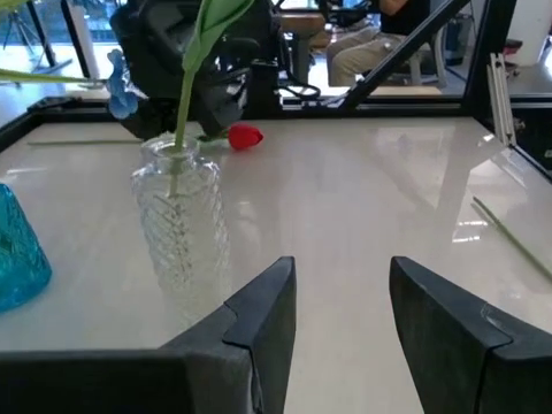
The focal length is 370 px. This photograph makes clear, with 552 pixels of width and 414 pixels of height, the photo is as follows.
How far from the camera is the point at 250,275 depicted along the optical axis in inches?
12.82

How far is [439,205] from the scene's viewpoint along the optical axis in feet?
1.326

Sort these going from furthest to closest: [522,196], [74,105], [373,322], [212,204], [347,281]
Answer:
[74,105] → [522,196] → [347,281] → [373,322] → [212,204]

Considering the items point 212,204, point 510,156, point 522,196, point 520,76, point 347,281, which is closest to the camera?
point 212,204

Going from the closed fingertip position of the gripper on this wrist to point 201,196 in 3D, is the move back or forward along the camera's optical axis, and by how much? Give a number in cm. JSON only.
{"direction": "forward", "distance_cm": 11.1}

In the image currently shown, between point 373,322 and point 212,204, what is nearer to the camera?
point 212,204

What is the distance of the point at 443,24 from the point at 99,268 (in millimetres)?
561

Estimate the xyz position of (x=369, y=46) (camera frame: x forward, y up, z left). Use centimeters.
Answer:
(213.1, 93.4, -54.7)

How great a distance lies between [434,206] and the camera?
402mm

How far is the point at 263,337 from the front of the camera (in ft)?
0.216

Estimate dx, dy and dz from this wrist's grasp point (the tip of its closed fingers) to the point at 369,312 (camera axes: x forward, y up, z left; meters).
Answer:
(0.177, -0.062, -0.054)

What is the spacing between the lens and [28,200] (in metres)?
0.437

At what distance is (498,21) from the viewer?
0.529m

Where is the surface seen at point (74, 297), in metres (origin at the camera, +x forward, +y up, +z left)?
(0.312, -0.073, 0.162)

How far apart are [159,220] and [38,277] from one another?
6.28 inches

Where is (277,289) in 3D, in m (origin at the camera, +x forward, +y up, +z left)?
(0.083, -0.018, -0.001)

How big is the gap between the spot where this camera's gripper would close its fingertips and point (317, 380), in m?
0.164

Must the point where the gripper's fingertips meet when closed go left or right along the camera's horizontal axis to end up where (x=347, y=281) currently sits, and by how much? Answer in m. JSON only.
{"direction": "right", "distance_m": 0.042}

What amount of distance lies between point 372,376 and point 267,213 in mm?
206

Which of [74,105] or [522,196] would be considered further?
[74,105]

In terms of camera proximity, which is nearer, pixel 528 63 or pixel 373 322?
pixel 373 322

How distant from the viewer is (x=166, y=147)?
0.727ft

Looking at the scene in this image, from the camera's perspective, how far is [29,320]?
0.969ft

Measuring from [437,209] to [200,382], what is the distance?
40.2 cm

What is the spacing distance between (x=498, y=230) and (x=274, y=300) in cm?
36.7

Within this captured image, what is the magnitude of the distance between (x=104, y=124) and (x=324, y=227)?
0.432 m

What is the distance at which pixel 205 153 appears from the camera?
20.65 inches
